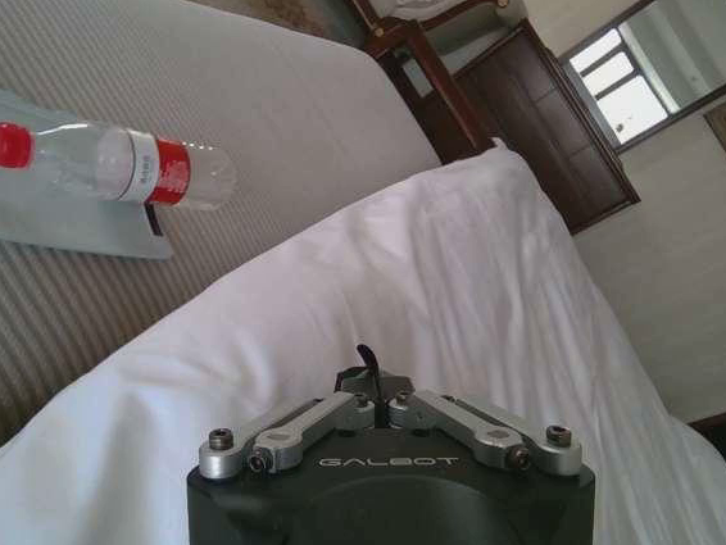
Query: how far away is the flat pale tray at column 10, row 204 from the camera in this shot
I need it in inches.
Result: approx. 14.1 inches
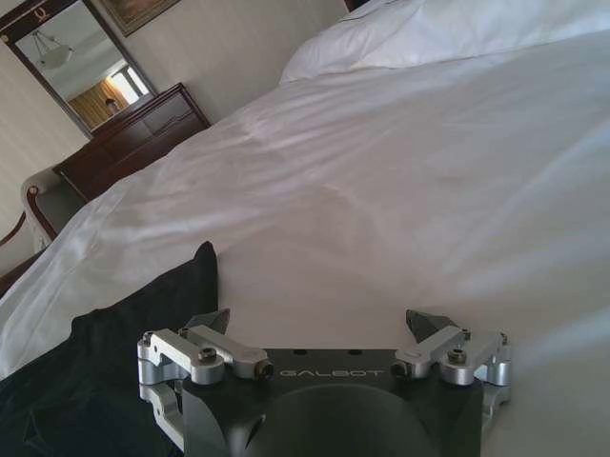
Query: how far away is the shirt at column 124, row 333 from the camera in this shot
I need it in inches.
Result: approx. 13.3 inches
